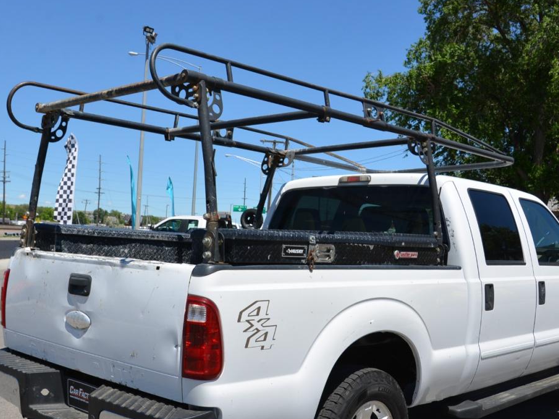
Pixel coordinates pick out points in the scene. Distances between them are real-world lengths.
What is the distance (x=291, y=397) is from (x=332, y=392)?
0.40 meters

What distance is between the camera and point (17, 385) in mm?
3705

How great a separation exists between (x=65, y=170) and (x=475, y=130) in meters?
16.4

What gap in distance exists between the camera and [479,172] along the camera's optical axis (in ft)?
94.4

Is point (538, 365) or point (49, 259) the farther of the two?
point (538, 365)

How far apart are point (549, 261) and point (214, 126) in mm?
3008

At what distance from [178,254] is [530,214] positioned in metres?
3.36

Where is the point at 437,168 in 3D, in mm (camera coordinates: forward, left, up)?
(5509, -1281, 334)

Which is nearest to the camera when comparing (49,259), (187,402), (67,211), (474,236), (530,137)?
(187,402)

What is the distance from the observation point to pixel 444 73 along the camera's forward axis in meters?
25.5

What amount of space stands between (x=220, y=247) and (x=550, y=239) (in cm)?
353

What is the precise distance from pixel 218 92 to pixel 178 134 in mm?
1890

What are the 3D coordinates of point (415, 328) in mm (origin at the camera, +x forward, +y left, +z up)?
(3930, -791, -695)

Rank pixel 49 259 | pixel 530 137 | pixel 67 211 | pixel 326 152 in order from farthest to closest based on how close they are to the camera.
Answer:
pixel 530 137
pixel 67 211
pixel 326 152
pixel 49 259

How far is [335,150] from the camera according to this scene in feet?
18.9

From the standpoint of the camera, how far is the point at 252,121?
14.9 ft

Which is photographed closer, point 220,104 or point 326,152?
point 220,104

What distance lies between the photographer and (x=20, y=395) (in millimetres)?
3675

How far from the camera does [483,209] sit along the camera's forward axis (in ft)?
15.8

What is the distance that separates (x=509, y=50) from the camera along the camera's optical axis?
83.4ft

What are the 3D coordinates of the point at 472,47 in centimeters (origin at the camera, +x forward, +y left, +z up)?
(2510, -710, 596)

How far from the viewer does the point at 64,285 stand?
146 inches

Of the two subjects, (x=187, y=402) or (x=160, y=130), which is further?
(x=160, y=130)
